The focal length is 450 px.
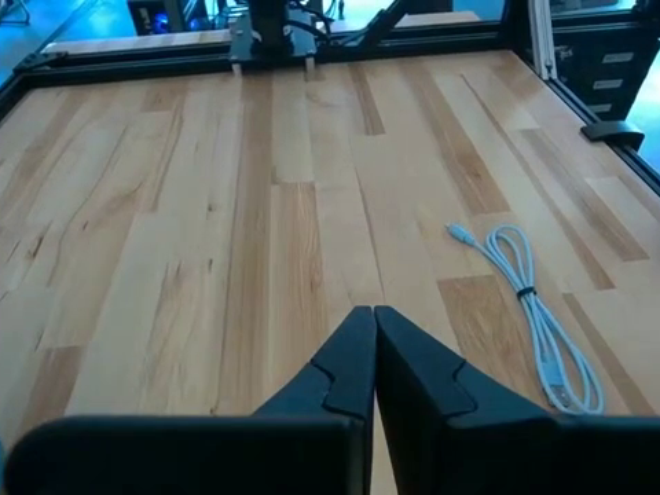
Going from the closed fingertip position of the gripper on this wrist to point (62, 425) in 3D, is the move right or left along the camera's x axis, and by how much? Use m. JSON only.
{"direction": "left", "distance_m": 0.032}

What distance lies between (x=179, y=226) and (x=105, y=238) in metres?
0.067

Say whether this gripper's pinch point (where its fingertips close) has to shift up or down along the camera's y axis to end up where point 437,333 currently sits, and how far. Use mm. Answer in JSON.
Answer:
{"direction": "down", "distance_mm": 40}

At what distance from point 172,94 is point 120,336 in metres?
0.405

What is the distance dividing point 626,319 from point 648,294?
0.034m

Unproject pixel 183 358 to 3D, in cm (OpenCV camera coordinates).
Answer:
(-10.2, 7.7, 30.9)

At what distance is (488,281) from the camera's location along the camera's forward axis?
13.56 inches

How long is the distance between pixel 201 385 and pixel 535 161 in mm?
383

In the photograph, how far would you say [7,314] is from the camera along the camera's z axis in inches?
13.61

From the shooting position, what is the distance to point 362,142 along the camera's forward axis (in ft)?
1.641

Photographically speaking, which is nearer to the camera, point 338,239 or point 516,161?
point 338,239

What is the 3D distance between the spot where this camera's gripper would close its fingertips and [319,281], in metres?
0.246

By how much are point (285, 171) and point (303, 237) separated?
0.105 m

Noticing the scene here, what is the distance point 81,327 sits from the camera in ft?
1.092

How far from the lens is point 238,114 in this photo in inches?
22.07

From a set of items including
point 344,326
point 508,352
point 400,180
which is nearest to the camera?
point 344,326

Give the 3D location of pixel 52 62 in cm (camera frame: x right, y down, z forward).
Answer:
(-42.4, -28.3, 68.2)

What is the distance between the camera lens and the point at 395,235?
1.274 feet

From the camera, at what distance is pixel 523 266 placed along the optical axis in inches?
13.93

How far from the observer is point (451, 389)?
6.5cm

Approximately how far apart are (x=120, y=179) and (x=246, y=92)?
219 mm

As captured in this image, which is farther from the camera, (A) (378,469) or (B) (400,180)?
(B) (400,180)

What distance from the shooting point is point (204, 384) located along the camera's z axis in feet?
0.965

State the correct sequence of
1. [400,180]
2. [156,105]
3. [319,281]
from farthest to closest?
1. [156,105]
2. [400,180]
3. [319,281]

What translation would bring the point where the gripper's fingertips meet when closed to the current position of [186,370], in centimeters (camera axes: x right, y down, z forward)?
(-10.9, 6.3, 19.3)

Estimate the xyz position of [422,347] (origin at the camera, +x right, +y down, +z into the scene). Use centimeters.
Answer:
(1.7, 1.8, 8.1)

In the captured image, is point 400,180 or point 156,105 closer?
point 400,180
